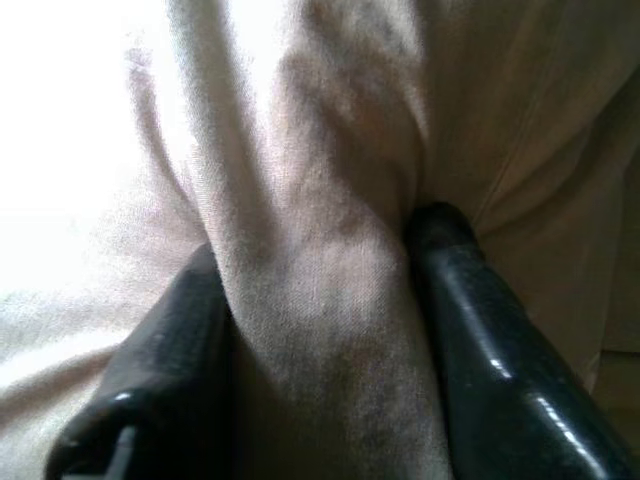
Operator: how far away is the spot at pixel [435, 153] from the spot at pixel [488, 305]
Give it in millimeters.
Robot: 40
Operator: Could you check which is nearer to the camera, the spot at pixel [353, 428] or the spot at pixel [70, 63]?
Robot: spot at pixel [353, 428]
Operator: depth of the spot at pixel [515, 180]
Give it in millimeters.
Robot: 98
Operator: The spot at pixel [435, 153] vs the spot at pixel [488, 305]: how much deeper into the scene is the first in millimeters?
Robot: 27
